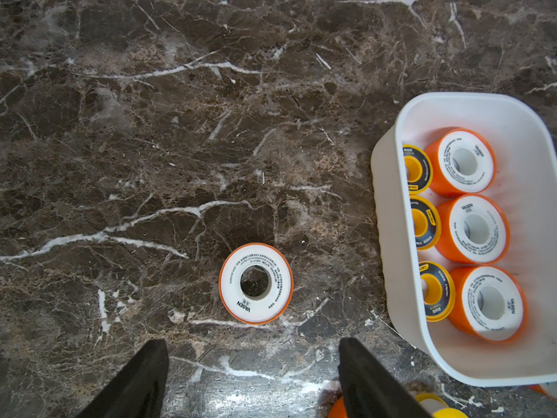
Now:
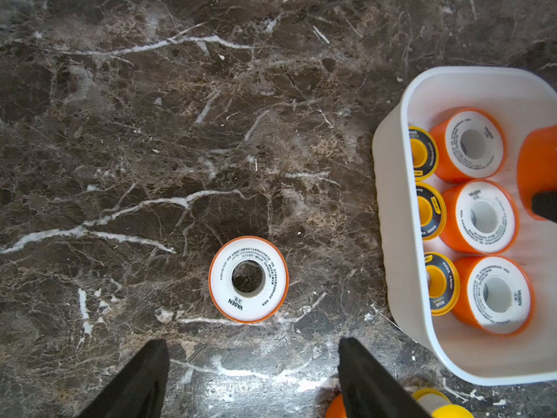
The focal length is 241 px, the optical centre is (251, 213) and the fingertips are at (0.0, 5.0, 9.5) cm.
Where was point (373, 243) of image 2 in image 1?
[372, 252]
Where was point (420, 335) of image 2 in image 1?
[417, 339]
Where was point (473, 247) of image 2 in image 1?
[466, 257]
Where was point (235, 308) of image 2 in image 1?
[243, 309]
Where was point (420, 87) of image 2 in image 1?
[414, 109]
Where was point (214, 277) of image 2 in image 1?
[224, 281]
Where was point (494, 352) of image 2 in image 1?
[489, 357]
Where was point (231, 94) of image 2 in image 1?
[241, 114]
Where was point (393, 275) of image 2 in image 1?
[391, 282]
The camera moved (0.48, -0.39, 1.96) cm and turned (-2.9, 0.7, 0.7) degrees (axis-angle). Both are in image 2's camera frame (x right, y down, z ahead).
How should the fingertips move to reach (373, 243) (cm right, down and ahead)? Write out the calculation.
Same point in image 1: (372, 252)
Lens distortion: small
Without the rotation = (372, 252) rotated by (2.9, -0.7, -0.7) degrees = (368, 238)
Shift in x = 368 - 373 = -5 px, too small to triangulate
Depth by eye ≈ 25.4 cm
Right of the camera ≈ 12.9 cm
Down from the camera ≈ 3.0 cm
Offset = (right, down, depth) - fingertips = (12.9, 3.0, 25.4) - (0.0, 5.0, 9.5) = (12.9, -2.0, 15.9) cm
If I closed now, would that point be between the fingertips? no
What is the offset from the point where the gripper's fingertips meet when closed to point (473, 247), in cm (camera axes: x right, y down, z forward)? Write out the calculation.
Same point in image 1: (466, 257)
Lens distortion: small
Without the rotation = (466, 257) rotated by (2.9, -0.7, -0.7) degrees = (460, 242)
Shift in x = 460 - 473 = -13 px
Pixels from centre = 460 - 251 = 209 px
Depth = (focal length * move right - pixels from centre * move ahead) / shift = (241 * 0.48 - 209 * 1.96) / (-13) = (115.68 - 409.64) / (-13) = -293.96 / (-13) = 22.6 cm
Right of the camera ≈ 20.9 cm
Down from the camera ≈ 3.0 cm
Offset = (right, down, depth) - fingertips = (20.9, 3.0, 22.6) - (0.0, 5.0, 9.5) = (20.9, -2.0, 13.1) cm
If I closed now, would that point be between the fingertips? no
